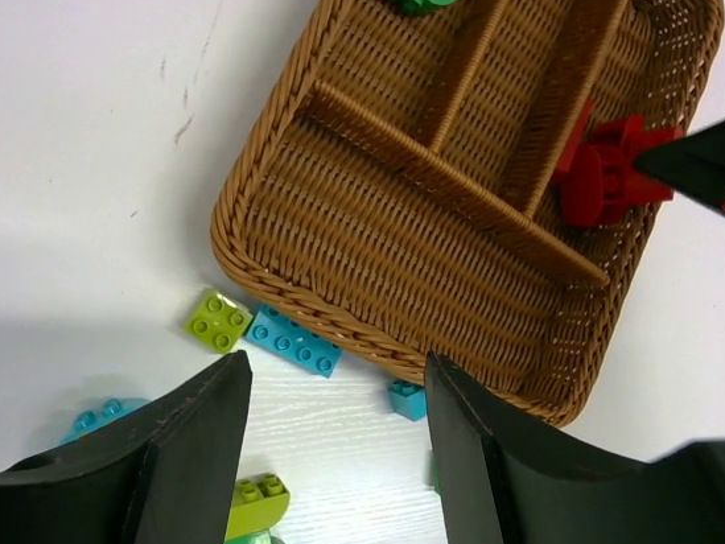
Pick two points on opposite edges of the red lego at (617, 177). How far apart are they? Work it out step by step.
Real span ≈ 8.3 cm
Edge pixels: (611, 223), (627, 117)
Span in pixels = √((627 - 611)² + (223 - 117)²) = 107 px
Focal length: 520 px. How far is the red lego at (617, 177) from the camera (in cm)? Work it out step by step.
Depth = focal length · real span / span in pixels = 520 · 8.3 / 107 = 40.3 cm
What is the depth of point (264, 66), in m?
0.344
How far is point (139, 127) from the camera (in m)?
0.316
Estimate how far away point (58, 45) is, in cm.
29.9
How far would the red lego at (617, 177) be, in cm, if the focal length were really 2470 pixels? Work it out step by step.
Depth = focal length · real span / span in pixels = 2470 · 8.3 / 107 = 191.6 cm
